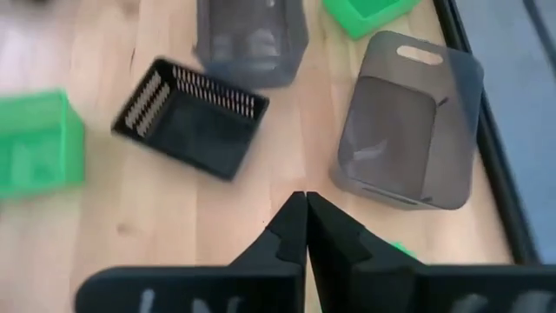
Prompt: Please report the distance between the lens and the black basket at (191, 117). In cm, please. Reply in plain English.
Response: About 38.4 cm.

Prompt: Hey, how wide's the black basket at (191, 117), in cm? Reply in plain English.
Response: I'd put it at 15.2 cm.

